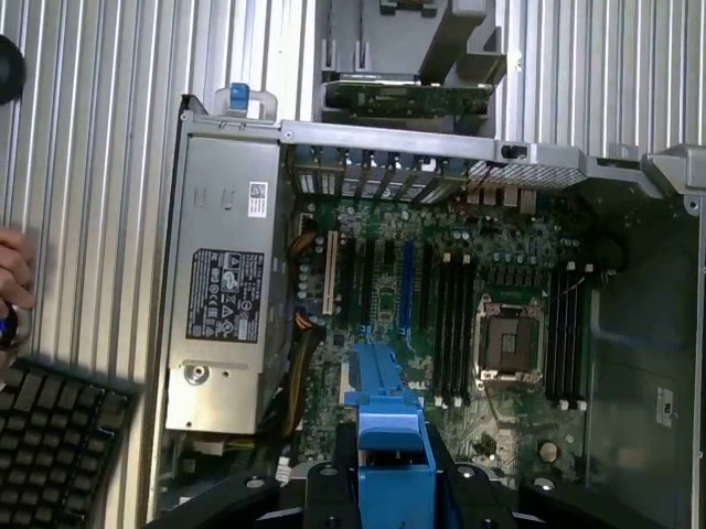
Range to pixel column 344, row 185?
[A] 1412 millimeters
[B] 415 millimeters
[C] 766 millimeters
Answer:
[B]
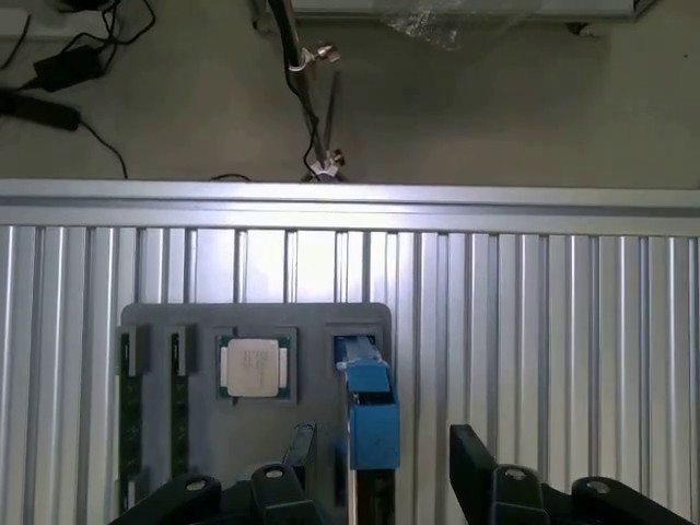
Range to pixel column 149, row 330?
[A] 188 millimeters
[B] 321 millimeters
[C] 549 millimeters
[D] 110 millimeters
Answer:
[B]
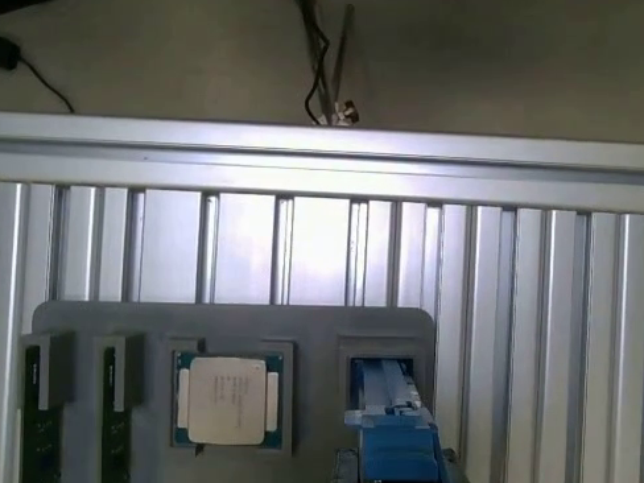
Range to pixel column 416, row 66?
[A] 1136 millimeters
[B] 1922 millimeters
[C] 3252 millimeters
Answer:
[A]
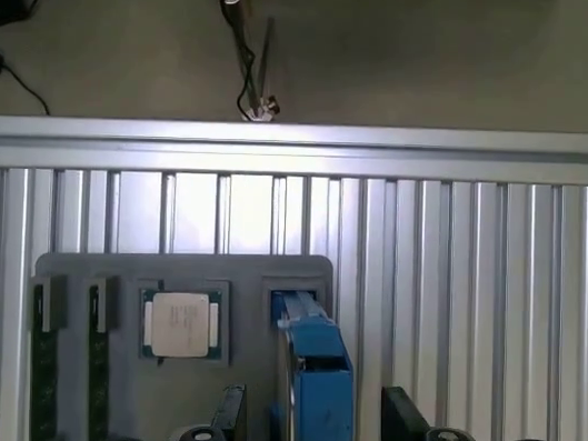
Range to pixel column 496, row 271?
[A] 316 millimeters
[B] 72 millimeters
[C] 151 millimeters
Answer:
[A]
